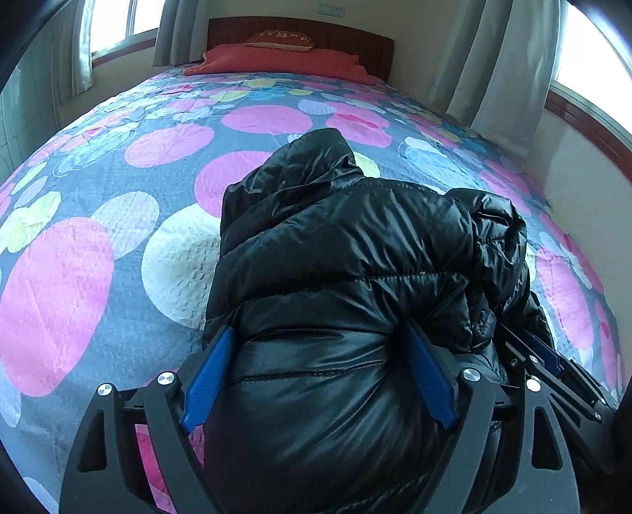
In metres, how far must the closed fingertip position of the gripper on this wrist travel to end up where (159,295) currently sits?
0.10

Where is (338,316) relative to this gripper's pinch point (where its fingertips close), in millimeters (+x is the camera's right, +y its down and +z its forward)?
(8, -14, -36)

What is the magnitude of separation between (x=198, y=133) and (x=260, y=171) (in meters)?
0.23

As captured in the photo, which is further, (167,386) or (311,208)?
(311,208)

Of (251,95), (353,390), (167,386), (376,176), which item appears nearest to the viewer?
(167,386)

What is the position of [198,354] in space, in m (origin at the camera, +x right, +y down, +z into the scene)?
(-0.046, 0.035, 0.082)

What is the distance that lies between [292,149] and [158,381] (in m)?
0.14

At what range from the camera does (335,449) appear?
6.6cm

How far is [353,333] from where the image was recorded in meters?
0.09

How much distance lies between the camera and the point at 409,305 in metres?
0.10

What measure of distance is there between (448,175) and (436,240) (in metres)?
0.30

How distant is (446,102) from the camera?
0.71m

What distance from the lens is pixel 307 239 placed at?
4.01 inches

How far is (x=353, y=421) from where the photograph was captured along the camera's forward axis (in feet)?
0.24

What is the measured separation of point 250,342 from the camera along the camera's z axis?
97 millimetres

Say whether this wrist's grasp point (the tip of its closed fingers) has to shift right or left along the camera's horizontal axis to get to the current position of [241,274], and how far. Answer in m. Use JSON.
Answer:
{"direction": "left", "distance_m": 0.034}

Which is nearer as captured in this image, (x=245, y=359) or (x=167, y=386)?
(x=167, y=386)

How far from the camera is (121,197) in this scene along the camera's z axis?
6.85 inches

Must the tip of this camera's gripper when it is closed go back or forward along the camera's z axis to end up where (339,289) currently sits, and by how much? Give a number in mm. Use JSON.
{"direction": "back", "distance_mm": 34}

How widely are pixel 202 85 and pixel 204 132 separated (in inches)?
20.63

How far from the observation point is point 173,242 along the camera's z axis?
0.523 ft

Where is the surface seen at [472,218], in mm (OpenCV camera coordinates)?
(90, -27, 119)

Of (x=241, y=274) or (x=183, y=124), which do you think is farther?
(x=183, y=124)

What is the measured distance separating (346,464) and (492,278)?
0.12m

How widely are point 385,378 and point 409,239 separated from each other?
0.06 meters

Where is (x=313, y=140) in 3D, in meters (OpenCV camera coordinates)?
(-0.003, -0.082, 0.144)

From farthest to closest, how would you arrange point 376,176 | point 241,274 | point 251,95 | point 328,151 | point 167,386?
point 251,95
point 376,176
point 328,151
point 241,274
point 167,386
